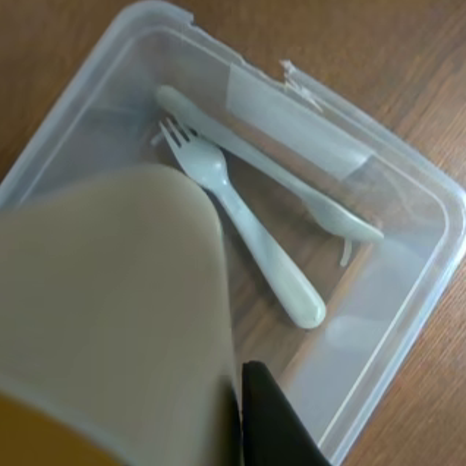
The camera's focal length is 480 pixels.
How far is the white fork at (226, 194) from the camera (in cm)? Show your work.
True size ≈ 15.6 cm
Edge pixels: (172, 120), (320, 323)
Size in the image = √((320 - 172)² + (323 - 120)²) = 251 px
Depth = focal length · true size / size in the image = 480 · 15.6 / 251 = 29.8 cm
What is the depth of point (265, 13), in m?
0.31
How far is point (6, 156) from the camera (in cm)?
31.1
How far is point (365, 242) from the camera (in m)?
0.30
